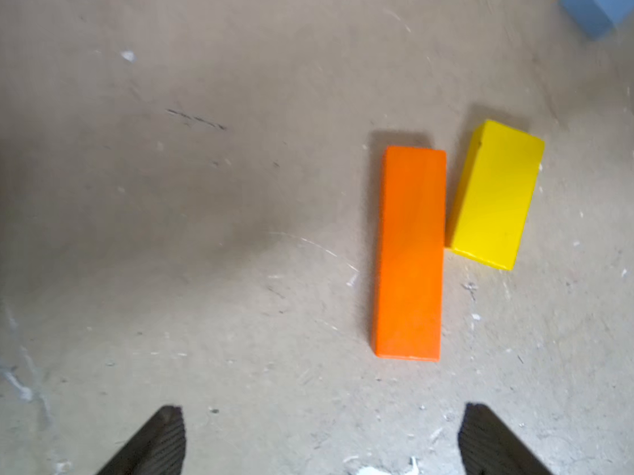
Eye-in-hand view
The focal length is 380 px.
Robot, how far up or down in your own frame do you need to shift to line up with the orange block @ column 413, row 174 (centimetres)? Seen from the wrist camera, the orange block sits off the gripper axis vertically, at 2.3 cm up.
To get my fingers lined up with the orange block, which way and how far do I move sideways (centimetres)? Compared with the fingertips, the orange block sits off to the side by 3.9 cm to the right.
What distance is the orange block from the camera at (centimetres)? Measured from the camera, the orange block is 17.6 cm away.
